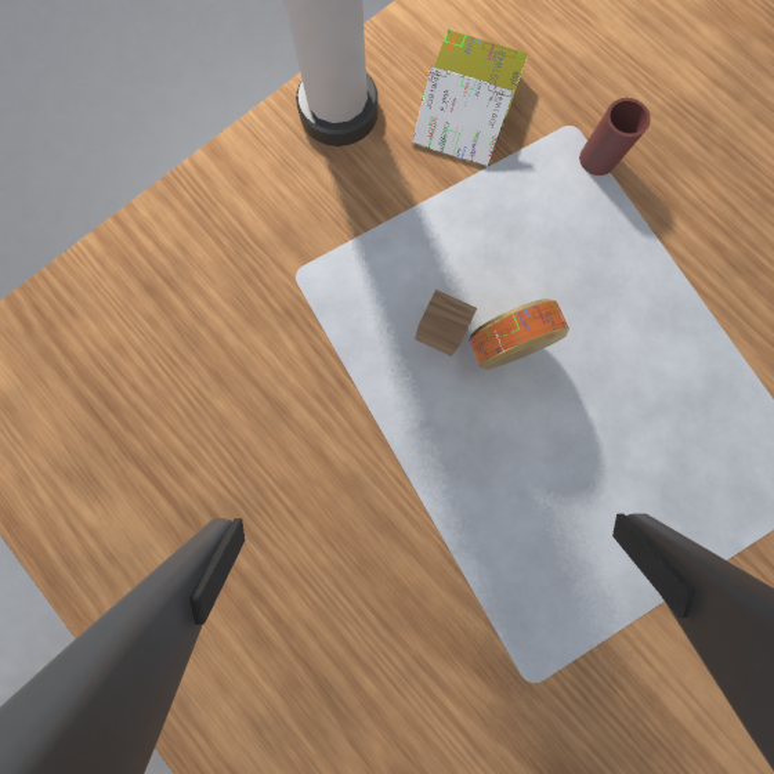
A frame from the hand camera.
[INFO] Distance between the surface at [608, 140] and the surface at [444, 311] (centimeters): 24.6
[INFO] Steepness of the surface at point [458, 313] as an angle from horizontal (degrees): 0
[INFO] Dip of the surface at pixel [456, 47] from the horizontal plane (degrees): 0
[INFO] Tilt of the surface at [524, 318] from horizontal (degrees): 8
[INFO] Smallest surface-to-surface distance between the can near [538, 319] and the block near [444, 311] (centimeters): 0.6
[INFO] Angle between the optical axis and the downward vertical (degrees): 8
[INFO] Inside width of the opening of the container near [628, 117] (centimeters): 3.6
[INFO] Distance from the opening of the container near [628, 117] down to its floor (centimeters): 5.4
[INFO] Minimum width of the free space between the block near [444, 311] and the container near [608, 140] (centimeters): 22.3
